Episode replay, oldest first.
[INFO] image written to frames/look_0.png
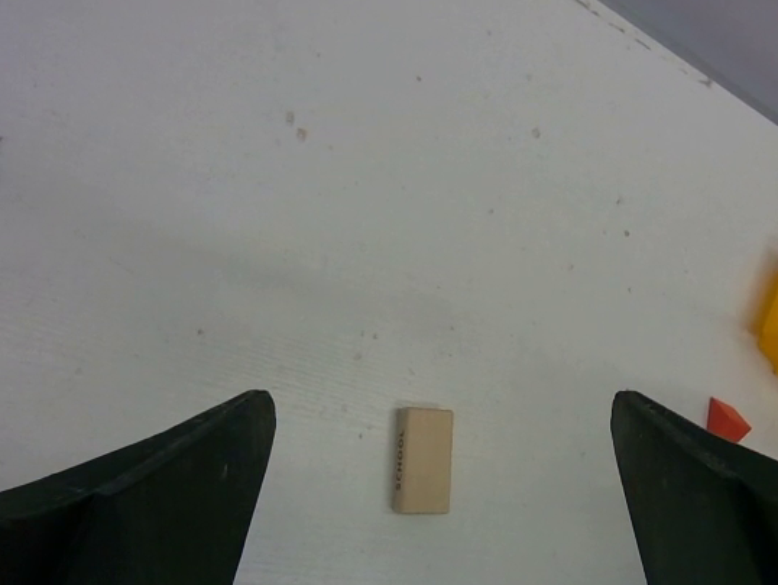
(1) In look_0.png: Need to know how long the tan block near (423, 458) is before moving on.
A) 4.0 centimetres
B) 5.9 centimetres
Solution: B
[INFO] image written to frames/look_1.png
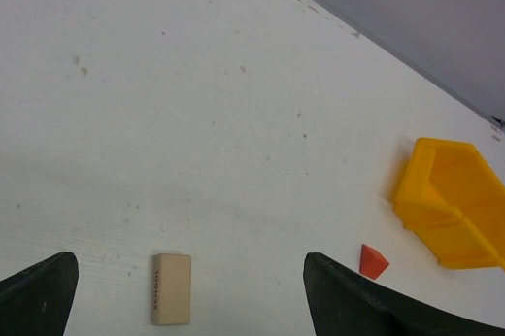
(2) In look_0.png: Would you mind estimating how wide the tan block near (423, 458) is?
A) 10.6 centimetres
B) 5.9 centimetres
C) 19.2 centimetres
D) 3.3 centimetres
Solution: D
